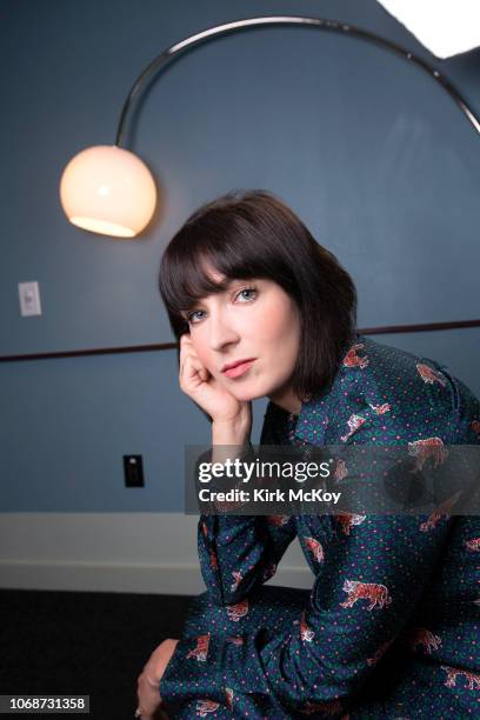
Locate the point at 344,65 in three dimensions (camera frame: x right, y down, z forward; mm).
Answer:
(369, -1044, 2098)

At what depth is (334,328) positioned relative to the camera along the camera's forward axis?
108cm

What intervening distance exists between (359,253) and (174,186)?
753 millimetres

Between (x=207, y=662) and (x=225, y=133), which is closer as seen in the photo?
(x=207, y=662)

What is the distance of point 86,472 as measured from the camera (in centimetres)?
253

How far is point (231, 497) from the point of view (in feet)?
3.85

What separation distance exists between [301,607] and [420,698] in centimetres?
28

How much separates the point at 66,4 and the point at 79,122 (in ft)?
1.56

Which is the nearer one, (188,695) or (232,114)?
(188,695)

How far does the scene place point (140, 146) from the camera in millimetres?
2301

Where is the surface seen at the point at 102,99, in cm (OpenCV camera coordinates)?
(-54, -103, 233)

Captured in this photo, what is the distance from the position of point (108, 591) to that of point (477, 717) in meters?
1.93

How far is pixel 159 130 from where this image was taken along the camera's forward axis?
229 cm

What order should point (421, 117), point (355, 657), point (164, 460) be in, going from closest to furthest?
1. point (355, 657)
2. point (421, 117)
3. point (164, 460)

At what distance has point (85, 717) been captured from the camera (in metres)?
1.68

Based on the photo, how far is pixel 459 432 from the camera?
90 centimetres

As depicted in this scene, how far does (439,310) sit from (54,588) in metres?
1.98

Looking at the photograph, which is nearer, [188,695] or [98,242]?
[188,695]

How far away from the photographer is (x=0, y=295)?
98.9 inches

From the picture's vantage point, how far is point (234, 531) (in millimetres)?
1164

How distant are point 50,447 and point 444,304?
1.71 meters

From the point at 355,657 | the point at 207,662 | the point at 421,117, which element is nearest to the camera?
the point at 355,657

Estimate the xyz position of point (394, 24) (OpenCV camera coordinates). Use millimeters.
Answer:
(538, -1168, 2059)
